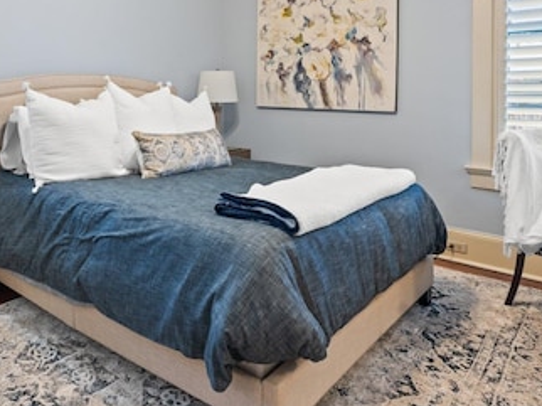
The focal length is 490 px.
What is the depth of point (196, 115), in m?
3.41
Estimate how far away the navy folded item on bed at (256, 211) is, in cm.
177.5
